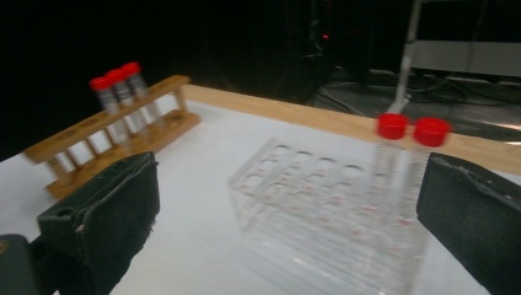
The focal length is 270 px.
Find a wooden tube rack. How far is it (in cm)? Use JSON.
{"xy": [180, 119], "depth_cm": 47.3}
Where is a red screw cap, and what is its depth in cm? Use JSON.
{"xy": [391, 121], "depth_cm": 18.4}
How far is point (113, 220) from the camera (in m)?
0.065
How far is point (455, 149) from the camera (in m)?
0.369
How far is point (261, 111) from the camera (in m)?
0.535
